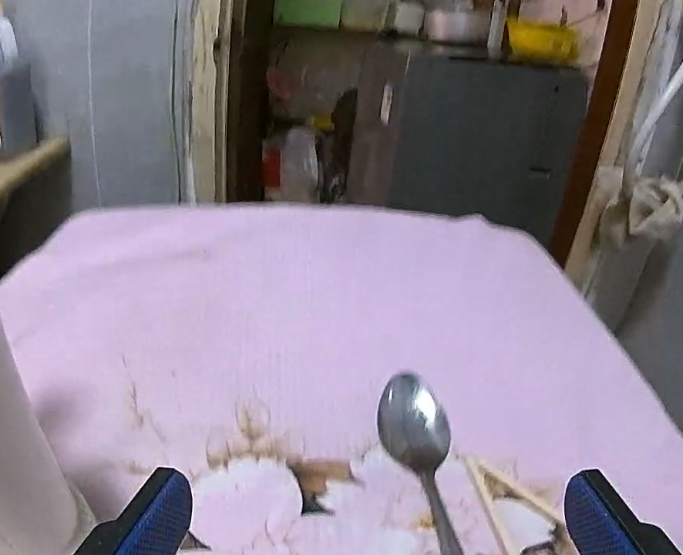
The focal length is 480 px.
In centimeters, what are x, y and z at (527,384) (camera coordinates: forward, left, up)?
(27.0, -11.4, -6.4)

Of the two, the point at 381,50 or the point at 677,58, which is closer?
the point at 677,58

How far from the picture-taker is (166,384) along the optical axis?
23.9 centimetres

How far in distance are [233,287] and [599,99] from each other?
0.796 meters

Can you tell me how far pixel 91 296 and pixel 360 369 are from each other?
0.188 metres

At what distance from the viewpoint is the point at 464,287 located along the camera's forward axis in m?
0.356

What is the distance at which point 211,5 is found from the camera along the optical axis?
1.942ft

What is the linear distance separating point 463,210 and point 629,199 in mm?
537

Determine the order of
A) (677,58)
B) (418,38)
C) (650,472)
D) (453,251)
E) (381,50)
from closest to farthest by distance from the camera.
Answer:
(650,472)
(453,251)
(677,58)
(381,50)
(418,38)

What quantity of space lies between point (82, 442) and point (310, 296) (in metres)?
0.175

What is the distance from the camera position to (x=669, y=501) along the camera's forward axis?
0.629 ft

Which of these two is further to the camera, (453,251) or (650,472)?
(453,251)

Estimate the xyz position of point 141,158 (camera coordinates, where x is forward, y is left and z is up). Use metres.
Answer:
(0.694, 0.318, 0.196)

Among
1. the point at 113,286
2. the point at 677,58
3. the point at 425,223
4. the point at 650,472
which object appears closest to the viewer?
the point at 650,472

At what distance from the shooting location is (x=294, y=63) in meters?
1.769

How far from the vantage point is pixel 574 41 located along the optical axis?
1074mm

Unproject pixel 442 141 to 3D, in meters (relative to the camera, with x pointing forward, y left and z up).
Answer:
(1.069, -0.232, 0.324)

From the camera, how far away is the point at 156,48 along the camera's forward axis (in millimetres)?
610

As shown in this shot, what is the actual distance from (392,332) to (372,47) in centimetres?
121.8

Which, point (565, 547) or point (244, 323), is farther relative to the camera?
point (244, 323)

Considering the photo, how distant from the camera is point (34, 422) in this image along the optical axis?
0.422ft

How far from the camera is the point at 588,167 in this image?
812 mm

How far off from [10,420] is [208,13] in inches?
25.81
